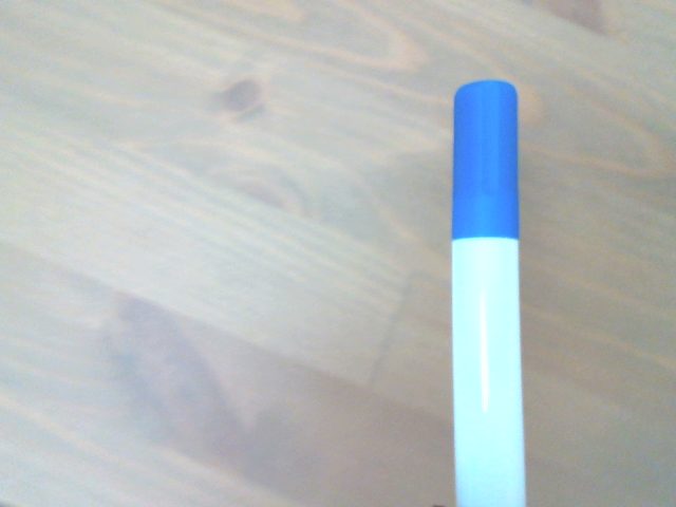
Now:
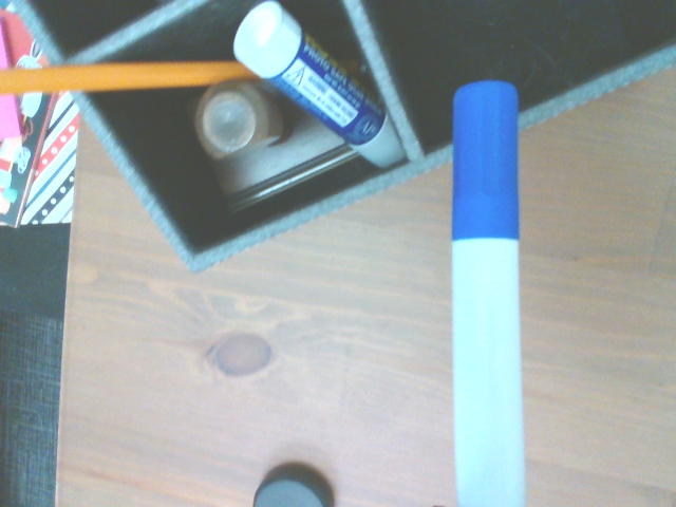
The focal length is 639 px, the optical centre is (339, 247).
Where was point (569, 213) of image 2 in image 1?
out of view
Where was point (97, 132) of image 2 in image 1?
out of view
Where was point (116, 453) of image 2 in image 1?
out of view
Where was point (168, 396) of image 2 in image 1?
out of view
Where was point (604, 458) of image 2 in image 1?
[15, 229]
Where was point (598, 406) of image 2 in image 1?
[23, 153]
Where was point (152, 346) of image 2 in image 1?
out of view
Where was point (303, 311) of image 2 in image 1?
out of view
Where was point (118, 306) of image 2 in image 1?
out of view
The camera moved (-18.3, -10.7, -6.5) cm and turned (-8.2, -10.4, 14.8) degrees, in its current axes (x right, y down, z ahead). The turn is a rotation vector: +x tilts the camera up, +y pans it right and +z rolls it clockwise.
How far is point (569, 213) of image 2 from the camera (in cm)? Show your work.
Match in image 1: out of view, so can't triangulate
Estimated depth ≈ 26.9 cm
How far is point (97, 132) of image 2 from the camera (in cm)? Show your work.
Match in image 1: out of view, so can't triangulate
Estimated depth ≈ 20.2 cm
